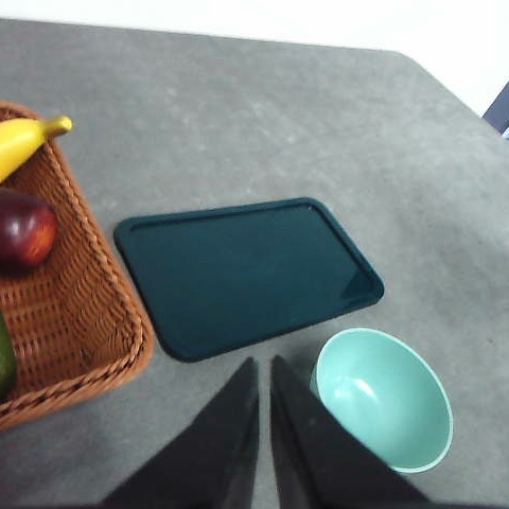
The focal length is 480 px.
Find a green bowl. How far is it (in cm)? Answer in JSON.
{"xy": [383, 397], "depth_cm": 43.3}
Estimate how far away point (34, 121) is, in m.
0.407
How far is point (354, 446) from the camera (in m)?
0.080
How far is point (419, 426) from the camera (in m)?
0.403
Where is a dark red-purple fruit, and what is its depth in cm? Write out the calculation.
Location: (11, 228)
Endpoints: (3, 274), (16, 190)
Size in pixels = √((16 − 3)² + (274 − 190)²) = 85 px
True size ≈ 6.3 cm
Depth = focal length × true size / size in pixels = 480 × 6.3 / 85 = 35.6 cm
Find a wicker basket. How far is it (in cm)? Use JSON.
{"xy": [93, 308], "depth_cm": 36.0}
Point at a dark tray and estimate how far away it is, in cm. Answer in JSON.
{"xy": [246, 271], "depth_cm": 48.9}
